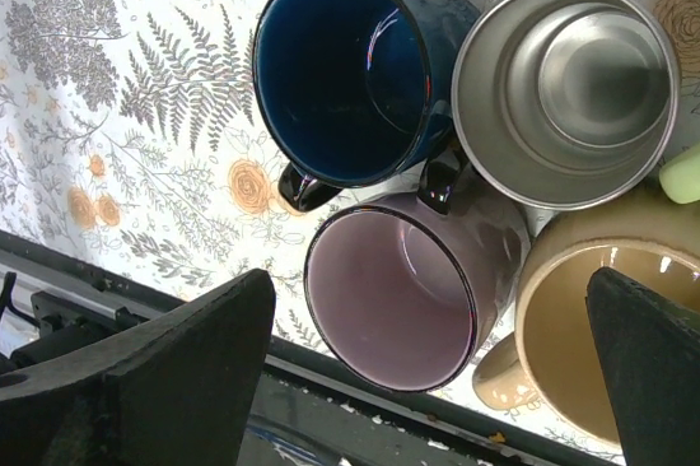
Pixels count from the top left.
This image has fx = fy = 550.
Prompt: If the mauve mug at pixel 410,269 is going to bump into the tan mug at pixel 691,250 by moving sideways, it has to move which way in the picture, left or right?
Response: right

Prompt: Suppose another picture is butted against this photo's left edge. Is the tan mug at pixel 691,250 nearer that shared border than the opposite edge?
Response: no

